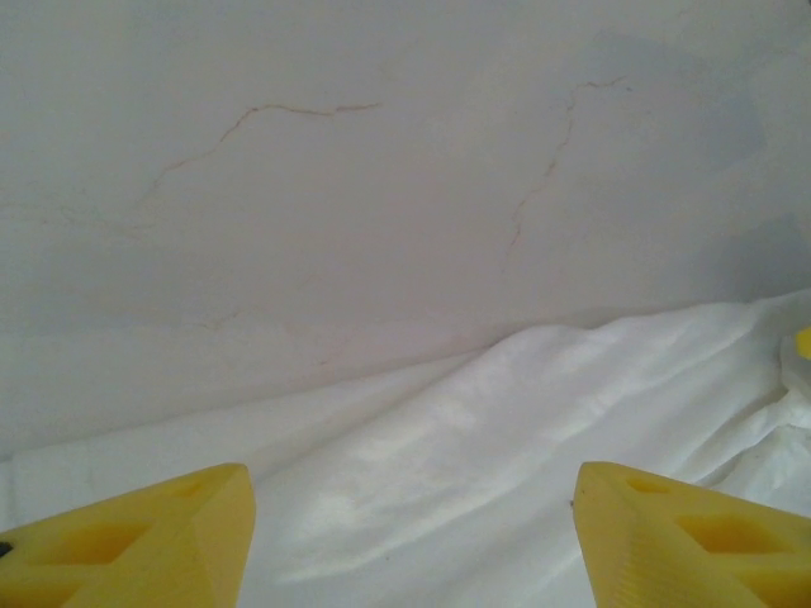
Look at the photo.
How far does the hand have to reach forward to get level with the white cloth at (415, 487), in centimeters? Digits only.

9.1

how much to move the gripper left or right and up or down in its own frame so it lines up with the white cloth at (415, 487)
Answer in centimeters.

right by 0.2; down by 9.4

